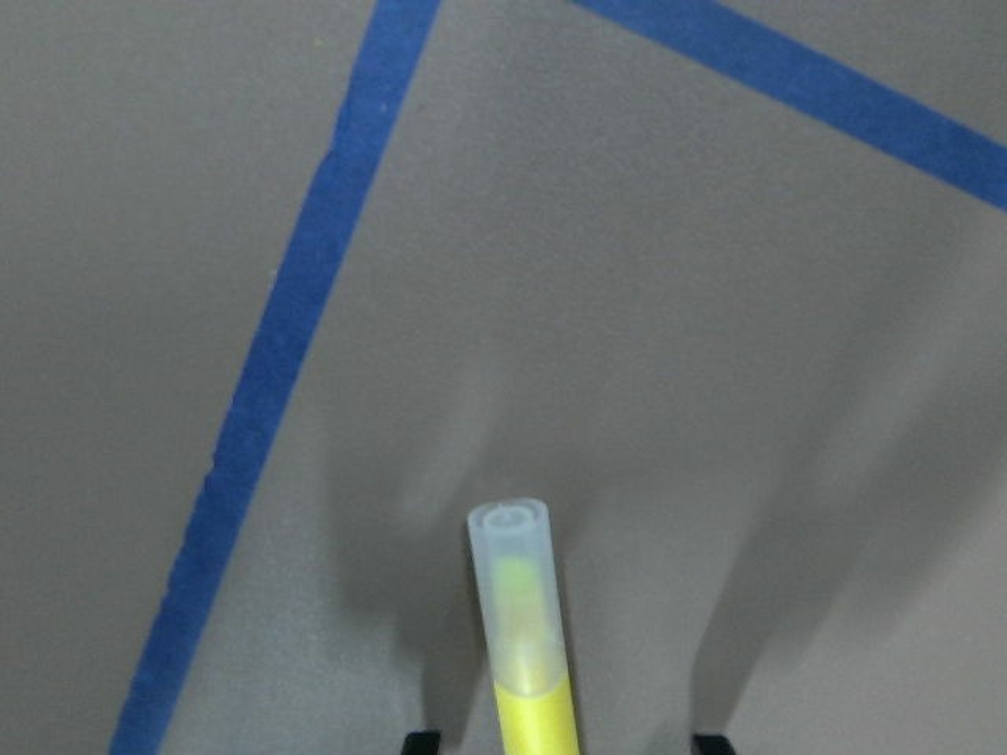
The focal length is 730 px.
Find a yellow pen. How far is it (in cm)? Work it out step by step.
Position in the image: (509, 530)
Edge pixels: (487, 635), (560, 624)
Size in pixels = sqrt((560 - 487)^2 + (635 - 624)^2) = 74 px
True size: about 1.5 cm
Depth = focal length * true size / size in pixels = 730 * 1.5 / 74 = 14.8 cm
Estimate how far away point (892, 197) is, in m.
0.137
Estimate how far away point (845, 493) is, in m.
0.151
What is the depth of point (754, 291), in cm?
14.0
